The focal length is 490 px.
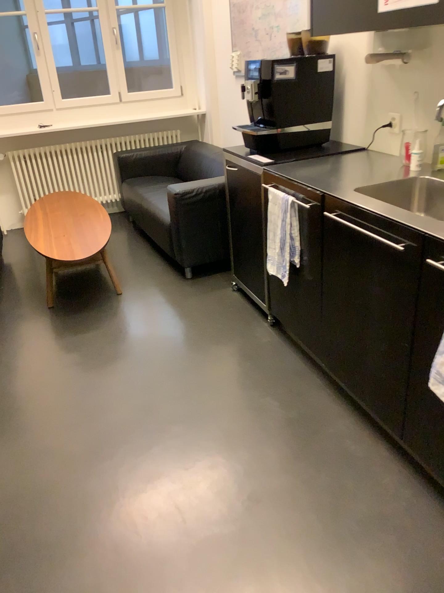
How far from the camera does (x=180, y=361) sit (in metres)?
2.52

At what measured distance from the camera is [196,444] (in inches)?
77.6

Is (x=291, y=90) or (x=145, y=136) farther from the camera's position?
(x=145, y=136)

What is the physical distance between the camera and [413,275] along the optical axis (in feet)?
5.02

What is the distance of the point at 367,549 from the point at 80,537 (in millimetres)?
920

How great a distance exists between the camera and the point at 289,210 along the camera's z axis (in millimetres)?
2193

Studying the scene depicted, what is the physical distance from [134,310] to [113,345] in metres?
0.40

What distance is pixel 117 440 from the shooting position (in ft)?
6.65

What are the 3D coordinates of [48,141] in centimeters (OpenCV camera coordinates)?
(-158, -136, 450)

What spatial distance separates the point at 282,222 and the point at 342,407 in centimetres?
86

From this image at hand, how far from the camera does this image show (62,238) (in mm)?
3242

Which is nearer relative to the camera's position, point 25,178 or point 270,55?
point 270,55

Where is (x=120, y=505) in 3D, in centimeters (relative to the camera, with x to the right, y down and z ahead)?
(-35, 75, 173)

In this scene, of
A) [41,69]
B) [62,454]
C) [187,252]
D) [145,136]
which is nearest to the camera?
[62,454]

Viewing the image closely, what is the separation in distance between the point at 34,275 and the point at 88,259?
86cm

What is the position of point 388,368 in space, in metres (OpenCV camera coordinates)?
(0.60, 0.28, 1.75)

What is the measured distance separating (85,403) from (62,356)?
1.53 feet

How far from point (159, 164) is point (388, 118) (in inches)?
105

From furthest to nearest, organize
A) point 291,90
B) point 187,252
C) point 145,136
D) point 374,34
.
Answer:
1. point 145,136
2. point 187,252
3. point 291,90
4. point 374,34

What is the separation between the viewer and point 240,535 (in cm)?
159

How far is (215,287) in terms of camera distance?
10.9ft

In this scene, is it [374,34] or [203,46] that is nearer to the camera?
[374,34]

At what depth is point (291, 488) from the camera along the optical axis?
1740mm
